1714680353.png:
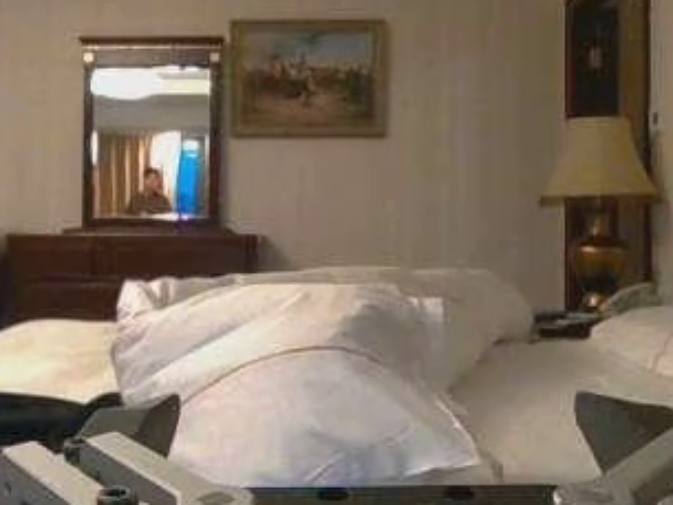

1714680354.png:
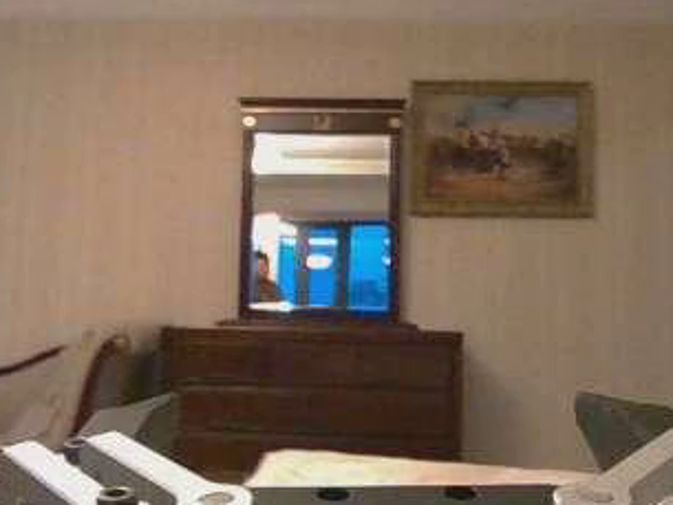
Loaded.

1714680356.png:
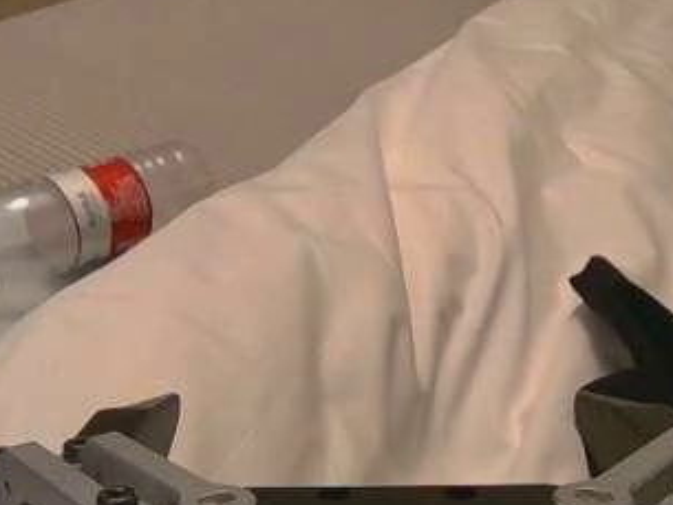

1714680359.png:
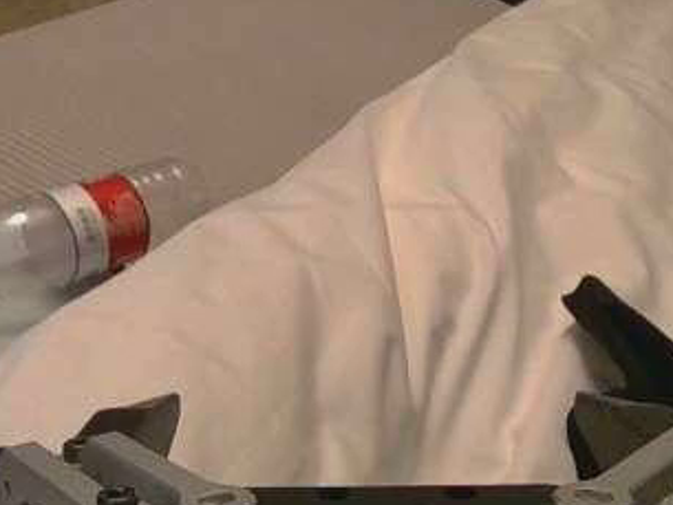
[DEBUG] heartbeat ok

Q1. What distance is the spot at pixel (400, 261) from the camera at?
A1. 42 centimetres

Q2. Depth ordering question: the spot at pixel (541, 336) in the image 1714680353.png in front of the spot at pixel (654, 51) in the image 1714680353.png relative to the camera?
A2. yes

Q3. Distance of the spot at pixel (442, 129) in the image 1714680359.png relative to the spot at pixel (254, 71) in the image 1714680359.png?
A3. 45 centimetres

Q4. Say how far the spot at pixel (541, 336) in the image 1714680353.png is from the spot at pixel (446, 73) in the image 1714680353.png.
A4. 190 centimetres

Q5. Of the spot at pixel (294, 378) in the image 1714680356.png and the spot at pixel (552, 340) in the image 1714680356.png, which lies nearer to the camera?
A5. the spot at pixel (294, 378) in the image 1714680356.png

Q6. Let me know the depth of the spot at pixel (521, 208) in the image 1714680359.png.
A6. 49 centimetres

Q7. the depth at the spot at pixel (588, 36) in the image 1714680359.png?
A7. 87 centimetres

